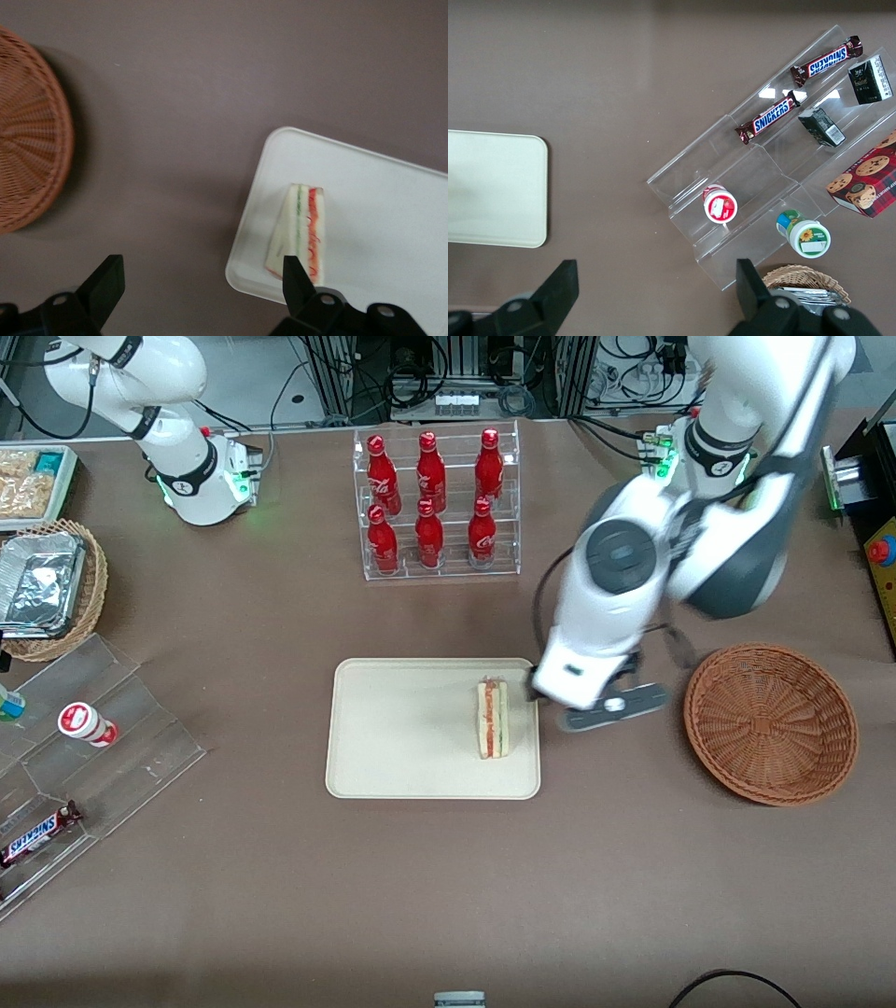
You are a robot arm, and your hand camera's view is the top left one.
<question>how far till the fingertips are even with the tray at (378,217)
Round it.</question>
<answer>around 24 centimetres</answer>
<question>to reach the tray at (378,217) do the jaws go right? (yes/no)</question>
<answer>yes</answer>
